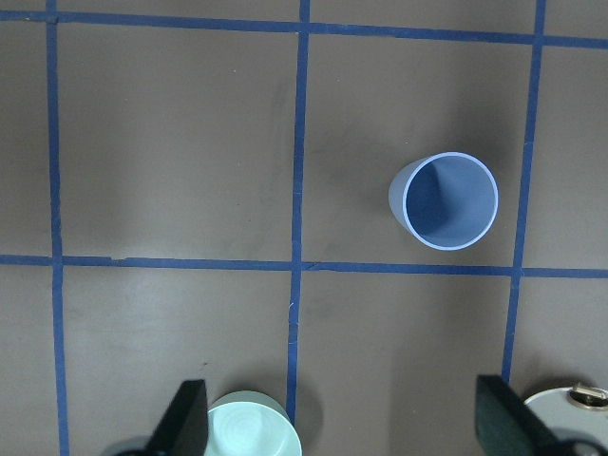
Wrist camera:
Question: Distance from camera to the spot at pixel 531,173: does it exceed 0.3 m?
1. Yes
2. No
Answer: 1. Yes

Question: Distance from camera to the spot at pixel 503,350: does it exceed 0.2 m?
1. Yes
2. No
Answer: 1. Yes

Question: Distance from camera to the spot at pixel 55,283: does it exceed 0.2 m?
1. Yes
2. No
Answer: 1. Yes

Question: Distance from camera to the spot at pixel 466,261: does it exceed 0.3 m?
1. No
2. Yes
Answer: 2. Yes

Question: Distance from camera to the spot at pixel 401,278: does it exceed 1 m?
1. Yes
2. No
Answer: 2. No

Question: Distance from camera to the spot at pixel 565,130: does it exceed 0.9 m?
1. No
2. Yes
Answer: 1. No

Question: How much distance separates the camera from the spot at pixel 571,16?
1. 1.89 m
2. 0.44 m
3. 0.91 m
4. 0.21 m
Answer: 2. 0.44 m

